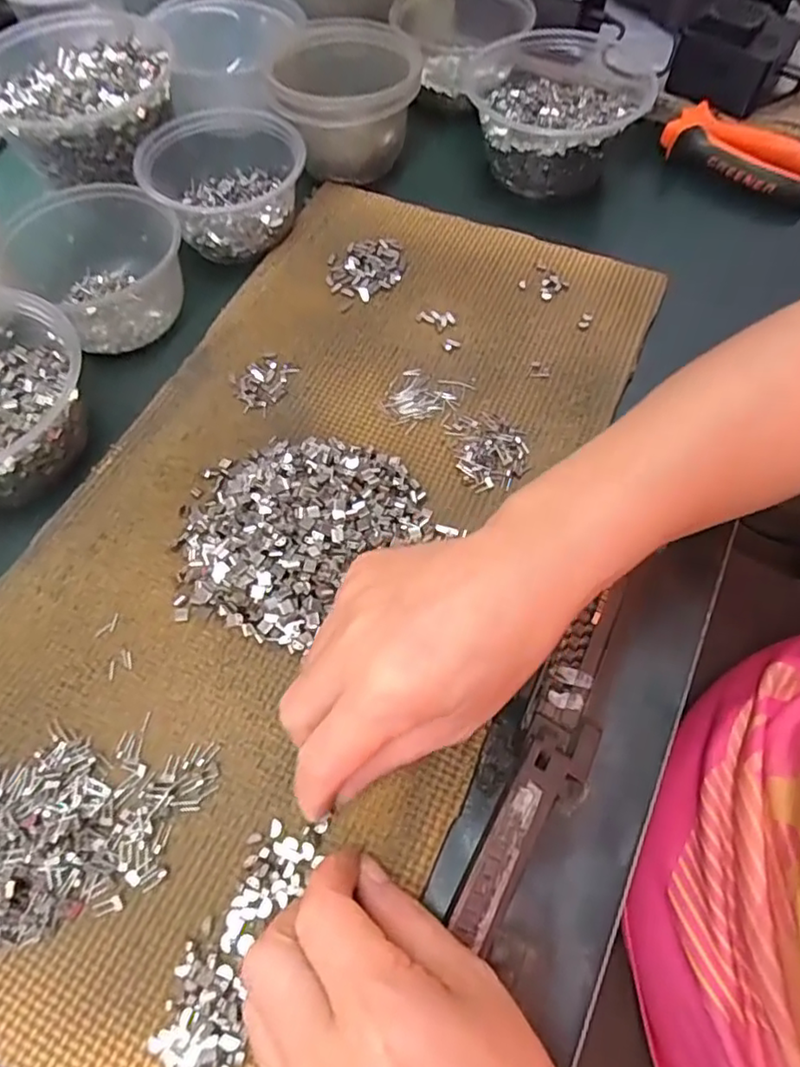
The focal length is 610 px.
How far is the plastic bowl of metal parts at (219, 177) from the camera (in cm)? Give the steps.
Edges: (133, 166), (304, 166)
Real size ≈ 12.4 cm
Apparent size = 304 - 133 = 171 px
Depth = focal length * real size / apparent size = 610 * 12.4 / 171 = 44.2 cm
